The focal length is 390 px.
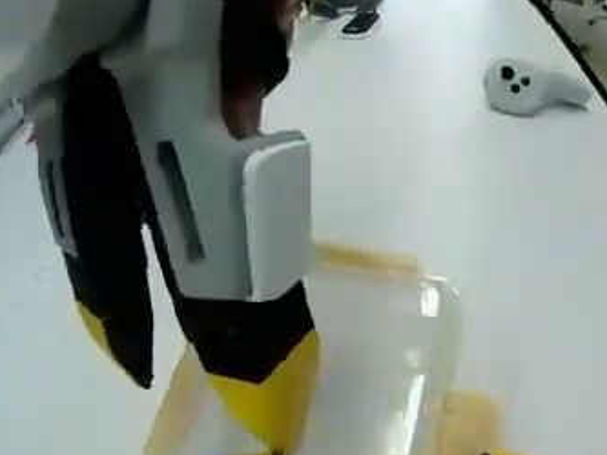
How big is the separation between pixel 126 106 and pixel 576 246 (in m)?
0.288

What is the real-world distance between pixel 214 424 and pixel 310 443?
0.201 ft

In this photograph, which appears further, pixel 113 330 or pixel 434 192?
pixel 434 192

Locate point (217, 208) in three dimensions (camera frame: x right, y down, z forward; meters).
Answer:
(-0.016, -0.004, 0.072)

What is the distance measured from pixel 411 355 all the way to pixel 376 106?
291 mm

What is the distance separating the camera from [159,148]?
0.242 feet

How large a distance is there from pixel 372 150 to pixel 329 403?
9.21 inches

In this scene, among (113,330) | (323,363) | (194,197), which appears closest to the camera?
(194,197)

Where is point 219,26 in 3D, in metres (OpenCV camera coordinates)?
(-0.017, -0.036, 0.063)

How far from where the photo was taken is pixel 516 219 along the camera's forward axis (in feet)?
0.862

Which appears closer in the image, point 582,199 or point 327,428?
point 327,428

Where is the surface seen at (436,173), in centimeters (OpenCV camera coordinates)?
(11.1, -4.8, 31.5)

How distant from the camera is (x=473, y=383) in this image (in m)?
0.189

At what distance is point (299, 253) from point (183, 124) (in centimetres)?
3.7

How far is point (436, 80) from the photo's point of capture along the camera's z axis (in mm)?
435

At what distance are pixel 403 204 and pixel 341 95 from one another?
206 millimetres

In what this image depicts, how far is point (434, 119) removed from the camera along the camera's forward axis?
373 millimetres

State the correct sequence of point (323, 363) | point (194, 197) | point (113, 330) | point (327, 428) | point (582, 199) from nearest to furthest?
point (194, 197), point (113, 330), point (327, 428), point (323, 363), point (582, 199)

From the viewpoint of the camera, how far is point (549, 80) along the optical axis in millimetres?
341

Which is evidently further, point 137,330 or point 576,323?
point 576,323

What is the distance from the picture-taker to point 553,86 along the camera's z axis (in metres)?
0.344

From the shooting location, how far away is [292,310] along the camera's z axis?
0.306ft

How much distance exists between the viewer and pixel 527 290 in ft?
0.722
